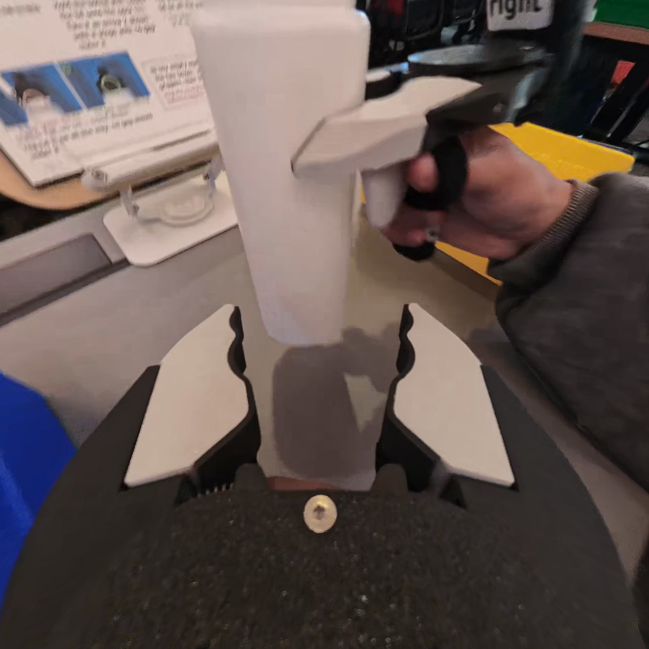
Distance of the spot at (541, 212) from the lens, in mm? 173 millimeters
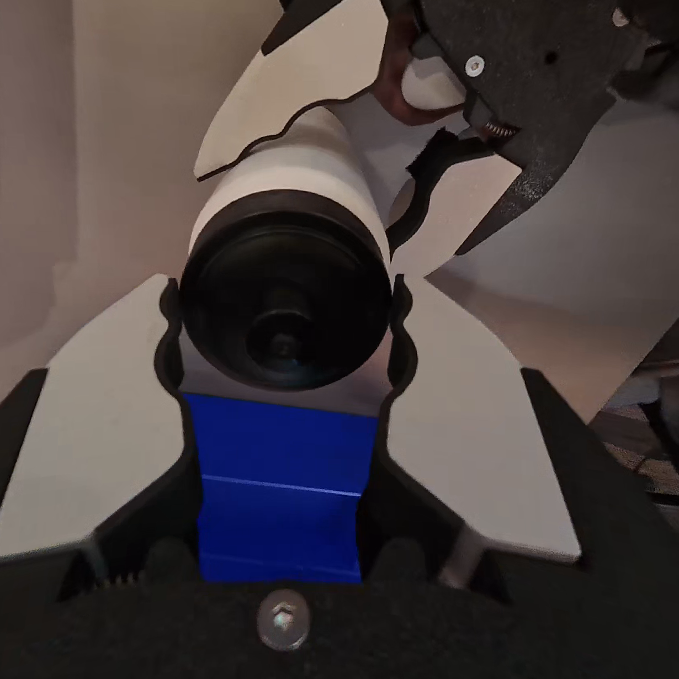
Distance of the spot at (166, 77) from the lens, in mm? 271 millimeters
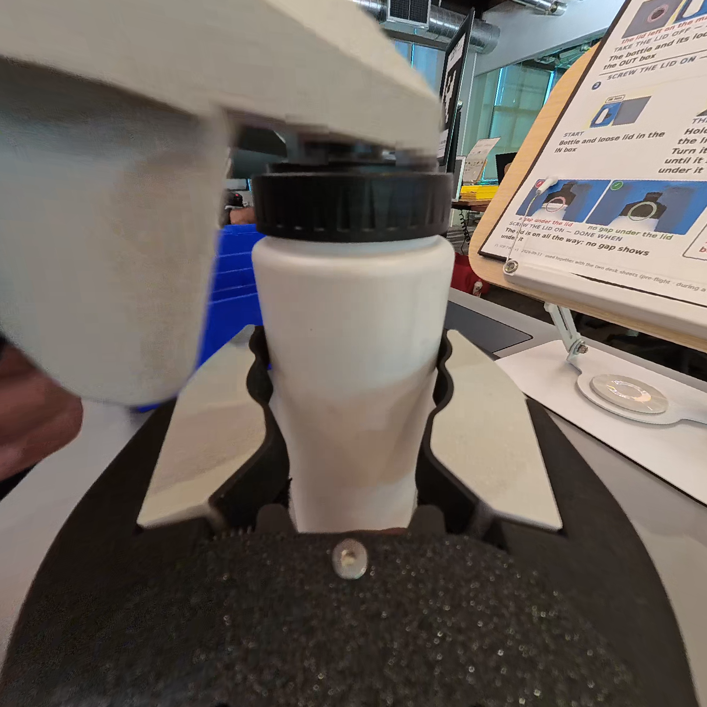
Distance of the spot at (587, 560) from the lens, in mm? 53 millimeters
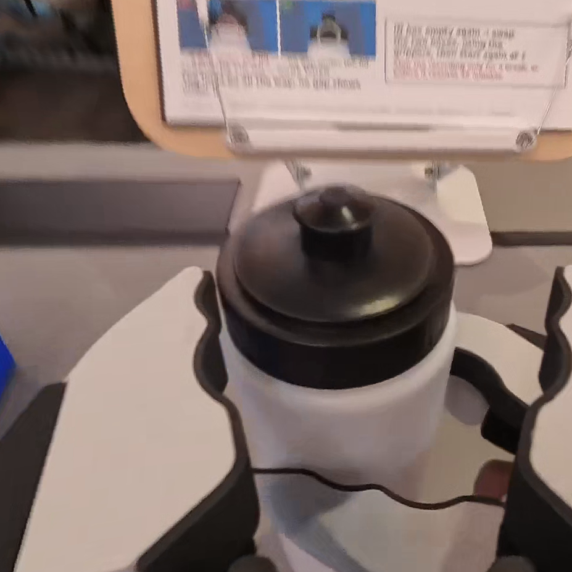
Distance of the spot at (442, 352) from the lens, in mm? 131 millimeters
